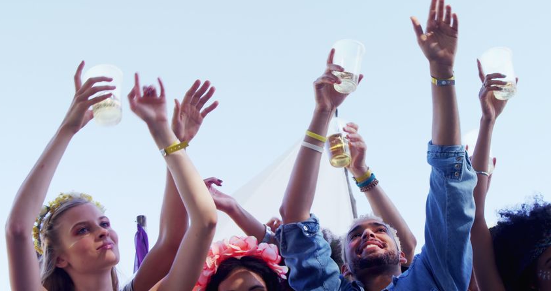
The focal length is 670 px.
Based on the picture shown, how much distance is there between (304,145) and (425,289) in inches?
35.4

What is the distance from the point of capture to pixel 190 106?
3.50m

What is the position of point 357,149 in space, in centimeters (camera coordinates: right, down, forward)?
(49, 2, 404)

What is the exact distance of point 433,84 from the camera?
2981 mm

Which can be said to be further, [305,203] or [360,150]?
[360,150]

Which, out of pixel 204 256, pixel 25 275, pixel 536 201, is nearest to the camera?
pixel 25 275

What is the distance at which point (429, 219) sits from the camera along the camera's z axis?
2980 mm

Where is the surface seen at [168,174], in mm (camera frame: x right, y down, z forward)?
(-526, 144, 3297)

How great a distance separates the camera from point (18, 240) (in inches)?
95.5

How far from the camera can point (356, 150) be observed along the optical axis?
4.03 m

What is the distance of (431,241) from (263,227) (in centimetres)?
125

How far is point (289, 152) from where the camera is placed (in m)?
6.24

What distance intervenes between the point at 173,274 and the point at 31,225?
0.70 meters

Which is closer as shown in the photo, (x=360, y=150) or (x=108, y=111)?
(x=108, y=111)

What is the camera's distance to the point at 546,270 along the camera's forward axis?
331 centimetres

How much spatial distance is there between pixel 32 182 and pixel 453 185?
1.72 meters

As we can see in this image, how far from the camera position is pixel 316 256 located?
10.4ft

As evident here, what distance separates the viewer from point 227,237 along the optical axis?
526 cm

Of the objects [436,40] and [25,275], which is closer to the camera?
[25,275]

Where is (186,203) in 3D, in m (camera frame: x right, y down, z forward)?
(-0.38, 0.25, 2.89)

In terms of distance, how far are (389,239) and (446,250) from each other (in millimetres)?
499

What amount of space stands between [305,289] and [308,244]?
0.21 meters

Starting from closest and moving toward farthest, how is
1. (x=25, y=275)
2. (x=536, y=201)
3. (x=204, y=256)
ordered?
(x=25, y=275) → (x=204, y=256) → (x=536, y=201)
